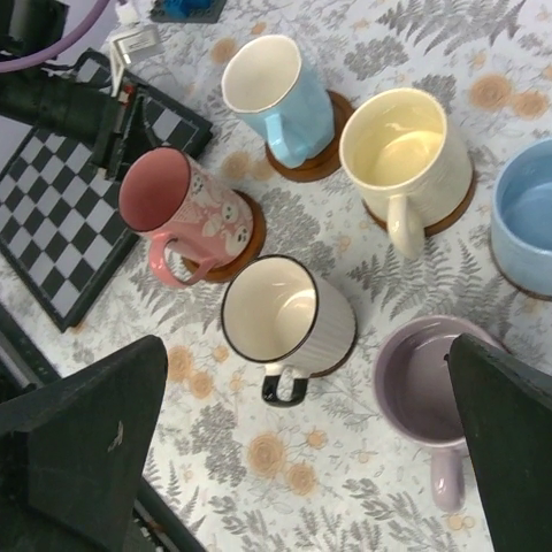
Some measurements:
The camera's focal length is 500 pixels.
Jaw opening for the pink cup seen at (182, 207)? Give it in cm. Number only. 9.1
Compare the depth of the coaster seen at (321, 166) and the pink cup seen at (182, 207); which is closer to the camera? pink cup
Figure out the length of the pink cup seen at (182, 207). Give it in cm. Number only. 12.9
